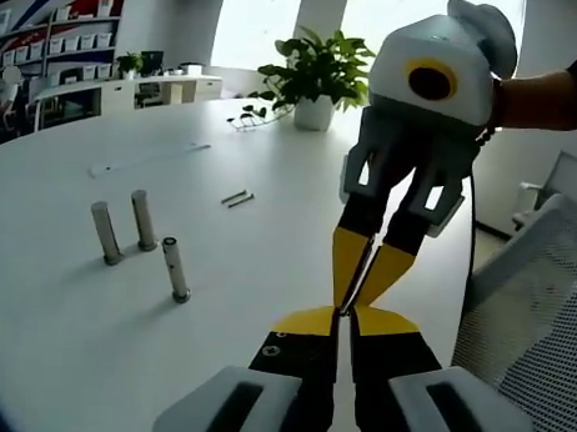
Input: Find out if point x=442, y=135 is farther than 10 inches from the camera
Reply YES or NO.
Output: NO.
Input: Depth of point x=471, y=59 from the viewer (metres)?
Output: Approximately 0.087 metres.
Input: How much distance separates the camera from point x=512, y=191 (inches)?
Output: Around 67.7 inches.
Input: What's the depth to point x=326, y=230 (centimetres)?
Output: Around 35.5 centimetres.
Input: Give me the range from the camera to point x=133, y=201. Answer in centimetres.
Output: It's 24.3 centimetres away.
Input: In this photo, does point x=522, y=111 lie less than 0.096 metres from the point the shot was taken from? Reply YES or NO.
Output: NO.
